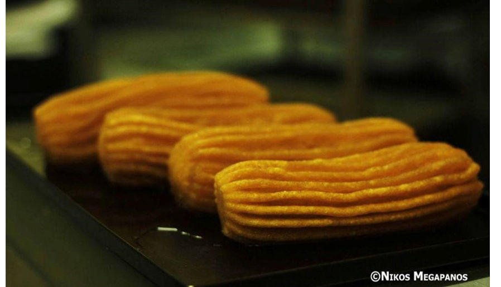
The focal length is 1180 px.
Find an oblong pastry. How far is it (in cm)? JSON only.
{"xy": [346, 193], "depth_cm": 53.6}
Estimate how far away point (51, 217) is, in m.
0.642
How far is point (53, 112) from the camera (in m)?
0.684
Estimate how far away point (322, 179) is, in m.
0.541
